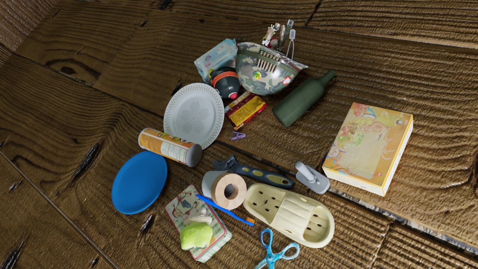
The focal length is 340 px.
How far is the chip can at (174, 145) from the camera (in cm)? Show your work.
Opposite edges: (138, 136), (201, 158)
True size parallel to the image plane: about 21.5 cm
Size in pixels = sqrt((201 - 138)^2 + (158 - 136)^2) = 67 px
Distance = focal length * true size / size in pixels = 340 * 21.5 / 67 = 109.1 cm
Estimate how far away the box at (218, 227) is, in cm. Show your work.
Opposite edges: (176, 196), (216, 252)
True size parallel to the image plane: about 19.2 cm
Size in pixels = sqrt((216 - 176)^2 + (252 - 196)^2) = 69 px
Distance = focal length * true size / size in pixels = 340 * 19.2 / 69 = 94.6 cm
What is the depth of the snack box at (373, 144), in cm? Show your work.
Opposite edges: (384, 108), (351, 185)
True size parallel to the image plane: about 20.3 cm
Size in pixels = sqrt((384 - 351)^2 + (185 - 108)^2) = 84 px
Distance = focal length * true size / size in pixels = 340 * 20.3 / 84 = 82.2 cm
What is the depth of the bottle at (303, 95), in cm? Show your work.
Opposite edges: (277, 120), (334, 71)
True size parallel to the image plane: about 21.4 cm
Size in pixels = sqrt((334 - 277)^2 + (120 - 71)^2) = 75 px
Distance = focal length * true size / size in pixels = 340 * 21.4 / 75 = 97.0 cm
